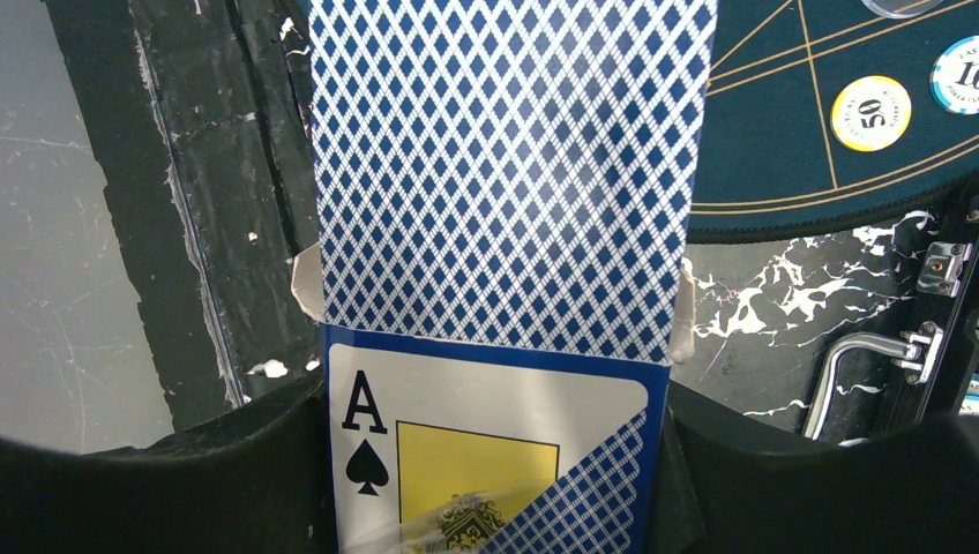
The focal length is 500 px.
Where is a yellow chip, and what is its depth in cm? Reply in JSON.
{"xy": [872, 106], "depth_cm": 27.2}
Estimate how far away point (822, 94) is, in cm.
27.5
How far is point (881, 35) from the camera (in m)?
0.268
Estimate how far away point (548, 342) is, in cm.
8.2
